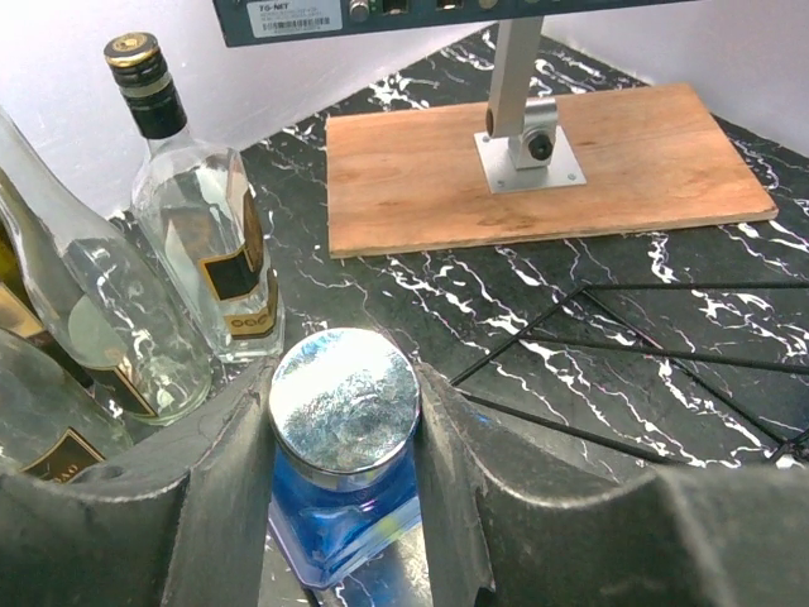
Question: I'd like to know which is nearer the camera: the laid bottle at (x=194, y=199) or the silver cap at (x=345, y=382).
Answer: the silver cap

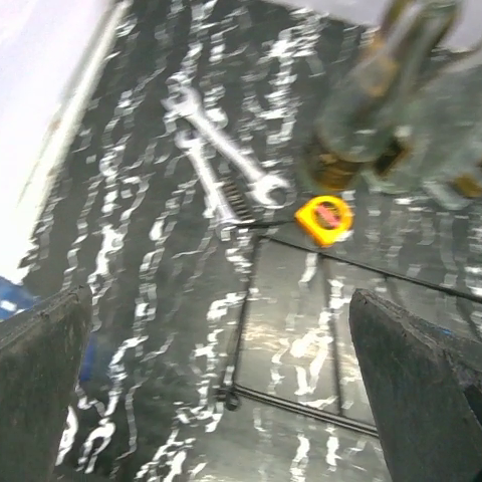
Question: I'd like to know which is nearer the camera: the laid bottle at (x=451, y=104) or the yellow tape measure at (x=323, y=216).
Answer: the laid bottle

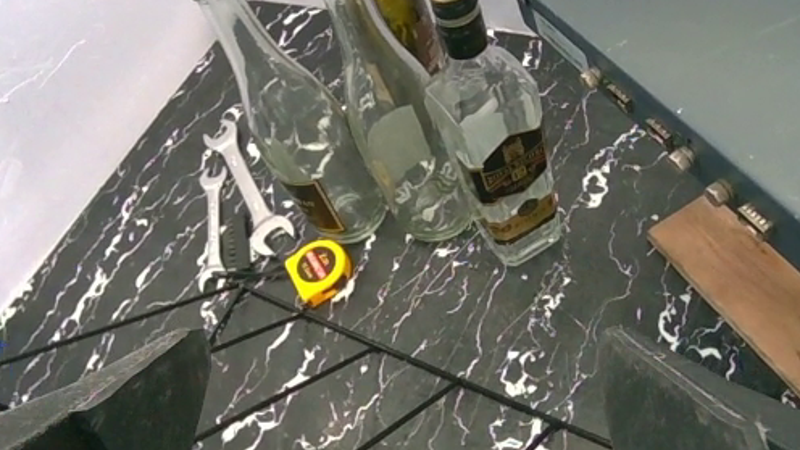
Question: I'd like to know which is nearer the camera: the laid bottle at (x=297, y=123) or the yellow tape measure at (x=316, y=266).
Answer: the laid bottle

